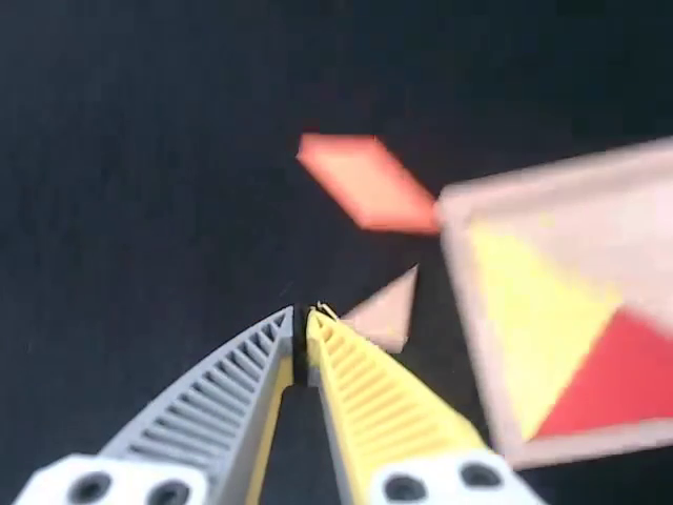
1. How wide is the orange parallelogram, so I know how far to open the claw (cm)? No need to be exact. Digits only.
3
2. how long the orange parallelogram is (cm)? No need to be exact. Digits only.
6
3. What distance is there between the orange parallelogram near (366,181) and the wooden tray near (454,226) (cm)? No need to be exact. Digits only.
4
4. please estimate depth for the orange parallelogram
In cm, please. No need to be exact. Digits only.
21
